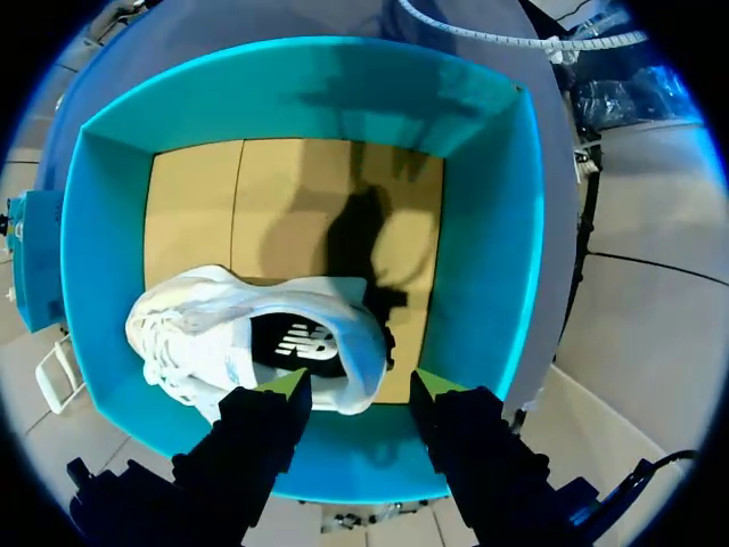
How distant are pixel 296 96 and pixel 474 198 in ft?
0.50

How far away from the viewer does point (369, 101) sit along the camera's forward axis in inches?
5.48

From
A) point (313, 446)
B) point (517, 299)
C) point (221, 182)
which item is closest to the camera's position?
point (517, 299)

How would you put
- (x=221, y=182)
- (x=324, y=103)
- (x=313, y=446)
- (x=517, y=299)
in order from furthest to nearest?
1. (x=221, y=182)
2. (x=313, y=446)
3. (x=324, y=103)
4. (x=517, y=299)

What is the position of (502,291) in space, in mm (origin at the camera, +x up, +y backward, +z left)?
(-7, -123, -82)

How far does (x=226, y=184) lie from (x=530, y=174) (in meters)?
0.26

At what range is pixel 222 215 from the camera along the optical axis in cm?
21.6

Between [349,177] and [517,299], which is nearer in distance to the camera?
[517,299]

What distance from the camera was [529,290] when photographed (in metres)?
0.10

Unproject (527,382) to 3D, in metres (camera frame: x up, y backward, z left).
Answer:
(-0.157, -0.279, -0.253)

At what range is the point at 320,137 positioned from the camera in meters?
0.21

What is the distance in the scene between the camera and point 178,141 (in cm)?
17.7

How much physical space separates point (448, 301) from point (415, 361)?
0.09 meters

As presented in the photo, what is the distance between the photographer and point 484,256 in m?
0.15

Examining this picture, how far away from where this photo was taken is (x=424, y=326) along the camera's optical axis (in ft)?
0.81

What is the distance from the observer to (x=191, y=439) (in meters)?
0.14

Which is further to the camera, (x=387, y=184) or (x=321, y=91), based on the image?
(x=387, y=184)

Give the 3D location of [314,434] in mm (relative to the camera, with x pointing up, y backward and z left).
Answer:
(-148, -192, 45)

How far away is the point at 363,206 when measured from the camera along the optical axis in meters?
0.22

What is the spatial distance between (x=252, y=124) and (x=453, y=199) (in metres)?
0.20

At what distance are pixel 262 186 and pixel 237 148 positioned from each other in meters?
0.06

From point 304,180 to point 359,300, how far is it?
0.13m

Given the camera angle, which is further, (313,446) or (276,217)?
(276,217)
